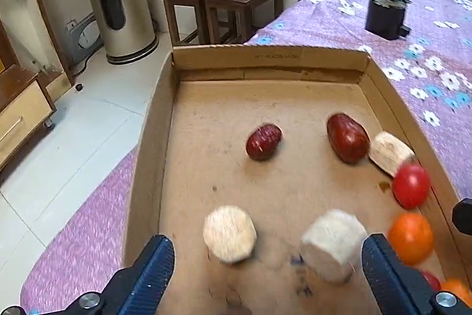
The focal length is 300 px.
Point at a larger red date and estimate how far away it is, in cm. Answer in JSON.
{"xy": [348, 138], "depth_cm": 22.2}
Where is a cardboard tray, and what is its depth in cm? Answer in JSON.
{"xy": [145, 180], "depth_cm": 18.3}
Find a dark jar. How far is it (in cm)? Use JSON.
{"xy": [385, 11], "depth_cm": 36.3}
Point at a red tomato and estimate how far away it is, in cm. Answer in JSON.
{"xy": [411, 184], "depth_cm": 19.8}
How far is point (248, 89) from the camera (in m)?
0.287
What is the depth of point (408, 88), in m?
0.315
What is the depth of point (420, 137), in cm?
22.1
